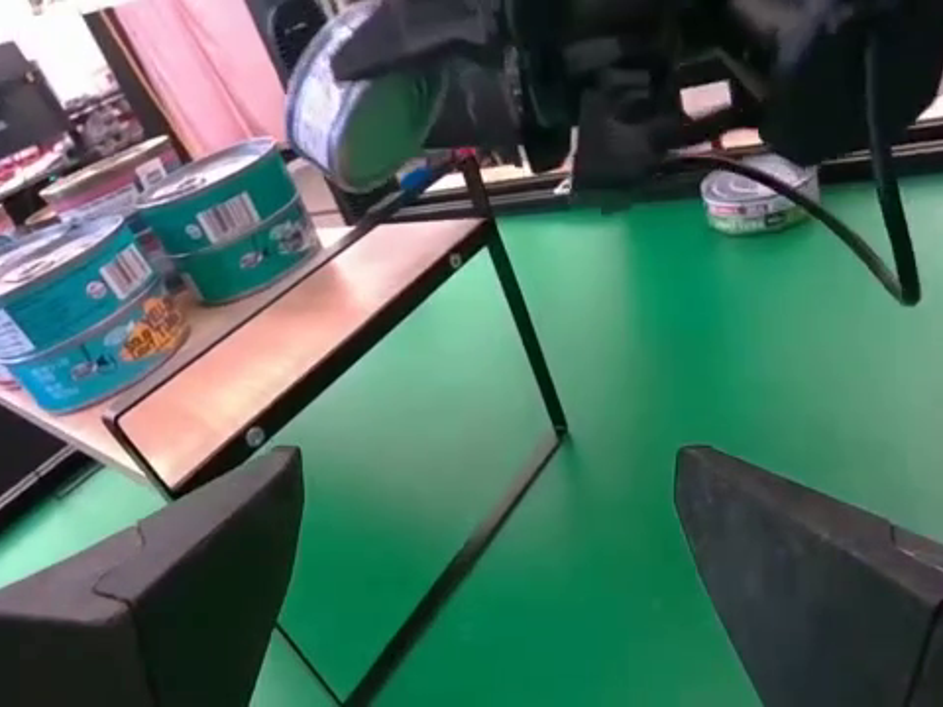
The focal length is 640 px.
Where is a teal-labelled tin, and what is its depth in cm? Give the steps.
Position in the image: (224, 193)
Endpoints: (152, 228), (285, 169)
Apparent size = √((285 − 152)² + (228 − 169)²) = 145 px
True size ≈ 7.6 cm
Distance from the camera = focal length × true size ÷ apparent size = 640 × 7.6 ÷ 145 = 33.5 cm
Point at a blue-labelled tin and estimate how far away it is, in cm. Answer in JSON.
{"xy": [95, 364], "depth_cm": 29.4}
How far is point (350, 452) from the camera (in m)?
0.45
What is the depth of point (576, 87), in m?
0.28
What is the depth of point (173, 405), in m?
0.26
